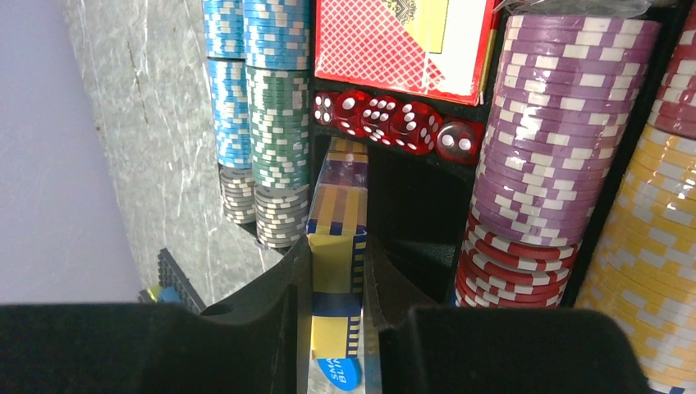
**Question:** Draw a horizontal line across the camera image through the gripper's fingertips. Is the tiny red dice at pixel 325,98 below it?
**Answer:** no

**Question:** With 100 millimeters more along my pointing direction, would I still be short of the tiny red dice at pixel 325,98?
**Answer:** no

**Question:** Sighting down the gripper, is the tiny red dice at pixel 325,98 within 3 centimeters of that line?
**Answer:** yes

